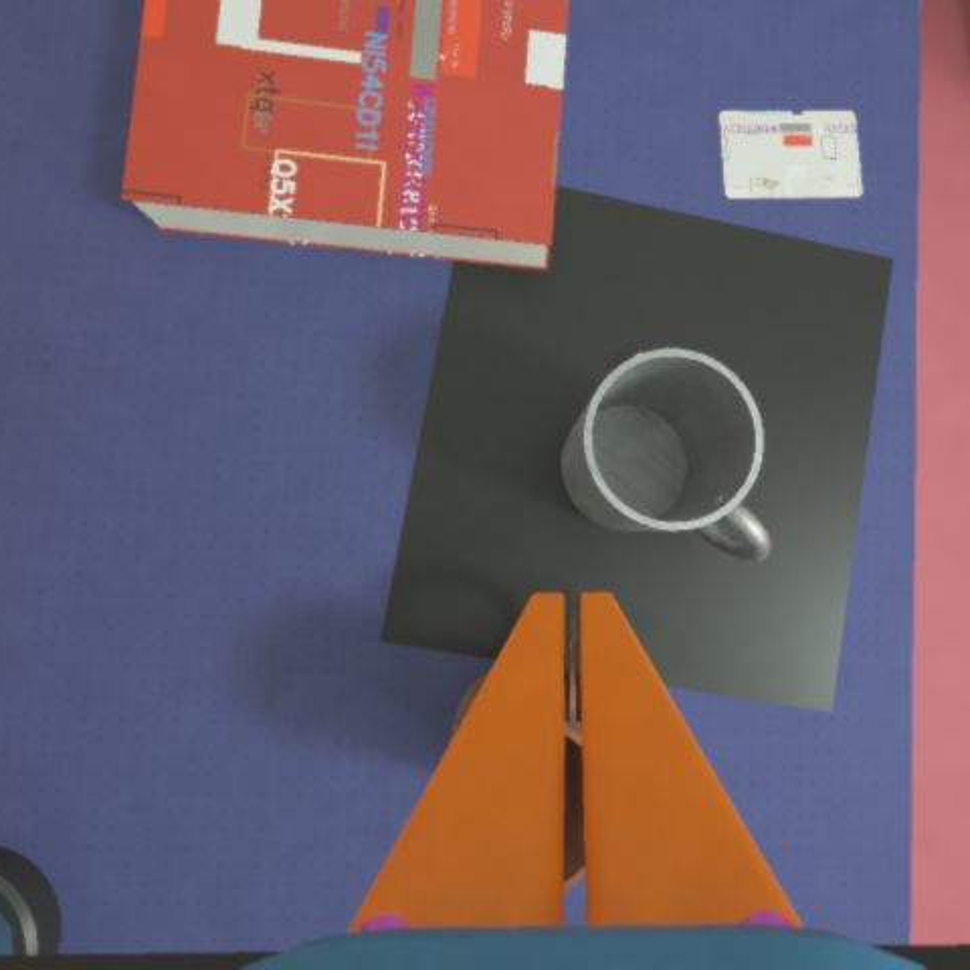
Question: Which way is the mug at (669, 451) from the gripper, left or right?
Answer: right

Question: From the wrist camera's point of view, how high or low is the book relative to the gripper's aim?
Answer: up: 12.4 cm

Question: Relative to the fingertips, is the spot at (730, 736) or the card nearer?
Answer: the spot at (730, 736)

